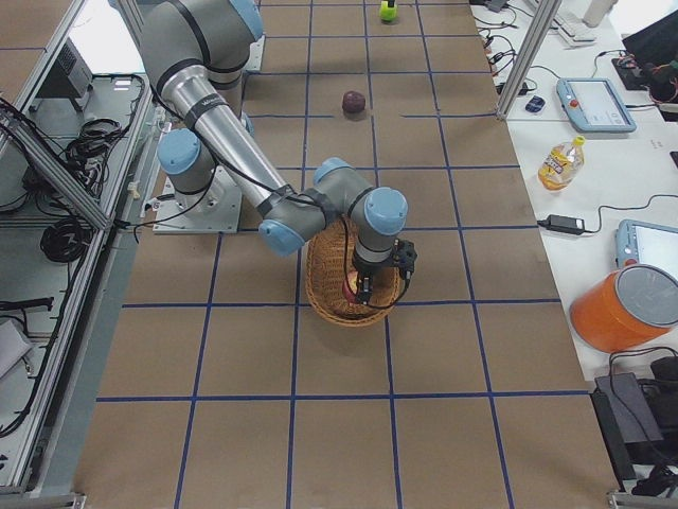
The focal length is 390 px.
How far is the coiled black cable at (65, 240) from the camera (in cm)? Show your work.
Edge pixels: (40, 240), (90, 240)
Real size ≈ 24.5 cm
Size in the image = 90 − 40 = 50 px
Distance from the camera = focal length × real size ÷ size in the image = 390 × 24.5 ÷ 50 = 191.1 cm
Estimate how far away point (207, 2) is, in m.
0.671
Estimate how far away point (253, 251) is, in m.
1.148
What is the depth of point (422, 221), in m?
1.195
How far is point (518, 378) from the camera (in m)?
0.959
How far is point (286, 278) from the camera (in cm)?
109.8
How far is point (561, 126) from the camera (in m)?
1.492
